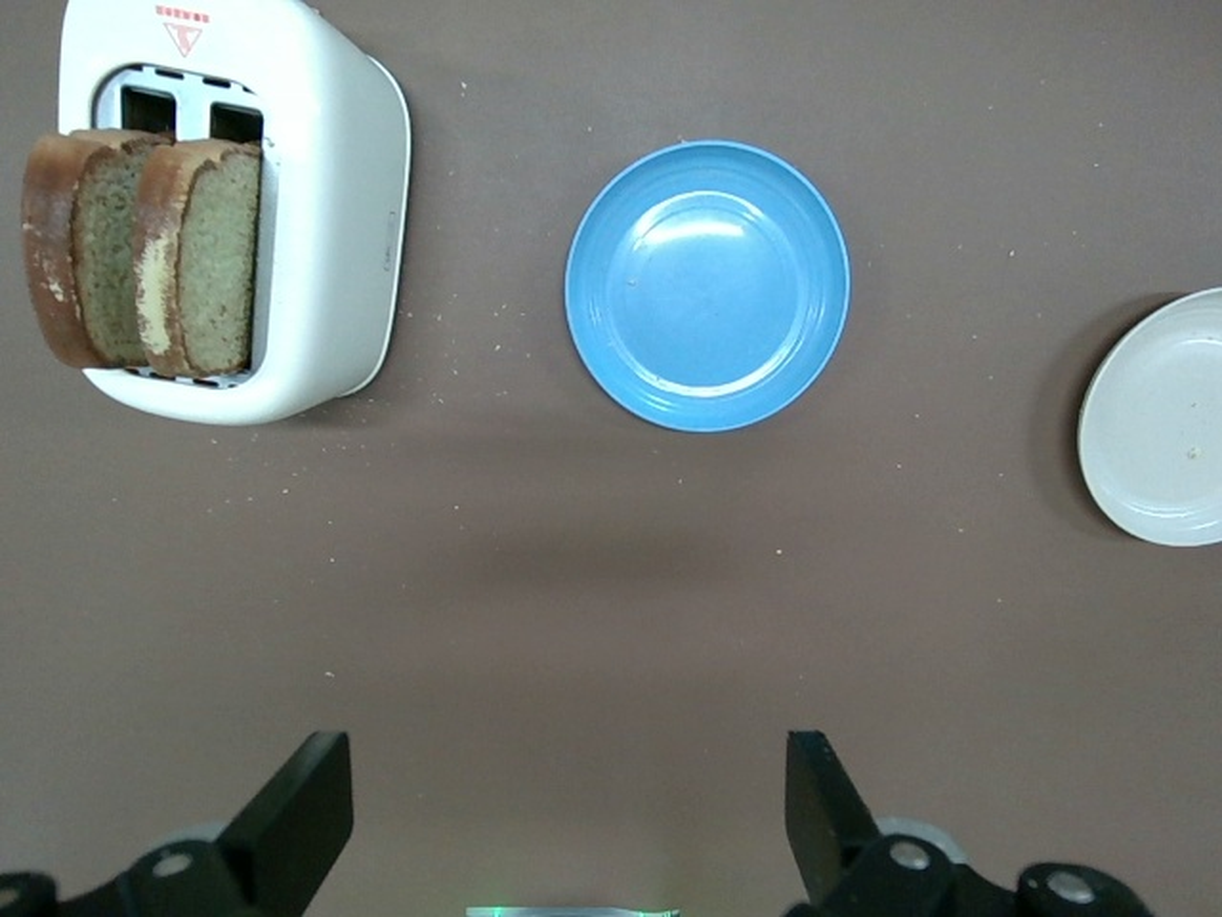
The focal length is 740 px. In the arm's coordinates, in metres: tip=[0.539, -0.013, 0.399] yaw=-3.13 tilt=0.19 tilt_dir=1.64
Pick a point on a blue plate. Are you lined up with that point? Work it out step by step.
Blue plate: at (707, 285)
Going straight down, the gripper lands at: (595, 399)
Error right in the image ≈ 0.083 m
Error up in the image ≈ 0.082 m
Image right, in the arm's axes = (cos(yaw), sin(yaw)) = (cos(-3.13), sin(-3.13)) = (-1.000, -0.012)
Image up, in the arm's axes = (-sin(yaw), cos(yaw)) = (0.012, -1.000)
Move = error right × image right + error up × image up = 0.083 × (-1.000, -0.012) + 0.082 × (0.012, -1.000) = (-0.082, -0.083) m
Goal = tip + move = (0.539, -0.013) + (-0.082, -0.083) = (0.457, -0.096) m
Length of the move = √((-0.082)² + (-0.083)²) = 0.117 m
Lined up (within 0.02 m)? 0.117 ≥ 0.02, so no
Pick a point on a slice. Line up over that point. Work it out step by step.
Slice: at (197, 199)
Going straight down, the gripper lands at: (595, 399)
Error right in the image ≈ -0.161 m
Error up in the image ≈ 0.132 m
Image right, in the arm's axes = (cos(yaw), sin(yaw)) = (cos(-3.13), sin(-3.13)) = (-1.000, -0.012)
Image up, in the arm's axes = (-sin(yaw), cos(yaw)) = (0.012, -1.000)
Move = error right × image right + error up × image up = -0.161 × (-1.000, -0.012) + 0.132 × (0.012, -1.000) = (0.163, -0.130) m
Goal = tip + move = (0.539, -0.013) + (0.163, -0.130) = (0.702, -0.143) m
Length of the move = √(0.163² + (-0.130)²) = 0.208 m
Lined up to begin with (within 0.02 m)? 0.208 ≥ 0.02, so no
